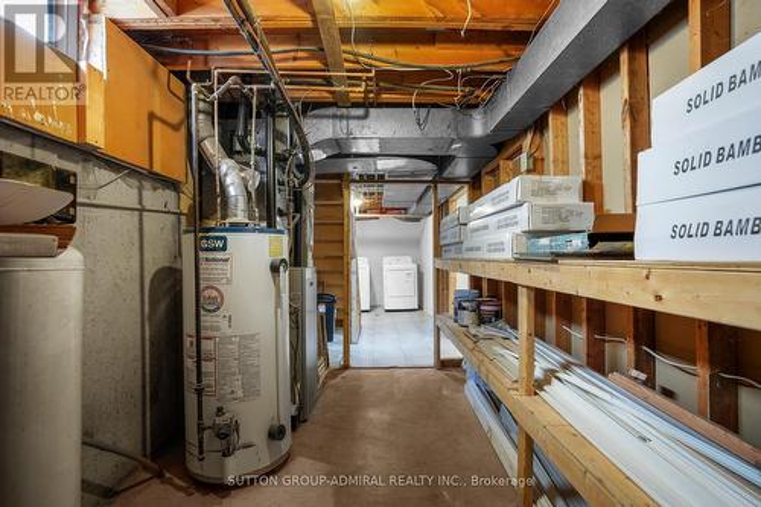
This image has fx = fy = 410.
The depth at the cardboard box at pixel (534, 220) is 219 cm.
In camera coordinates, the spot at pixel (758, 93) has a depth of 107 cm.
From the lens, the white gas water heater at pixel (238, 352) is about 235 cm away.
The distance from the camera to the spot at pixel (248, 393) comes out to 238 cm.
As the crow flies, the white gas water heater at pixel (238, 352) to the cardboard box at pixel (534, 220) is 179 cm.
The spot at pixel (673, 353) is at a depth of 189 cm.
